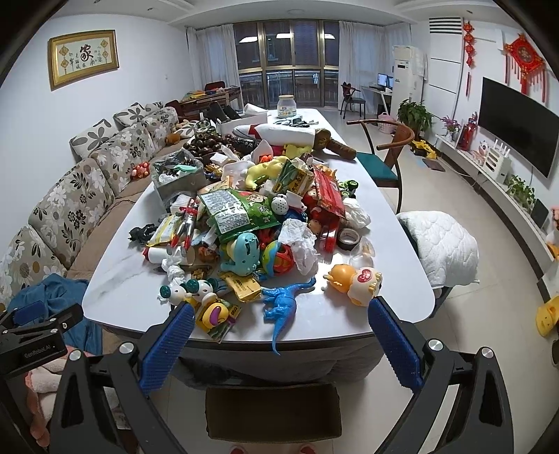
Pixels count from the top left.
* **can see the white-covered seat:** yes
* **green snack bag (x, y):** (237, 209)
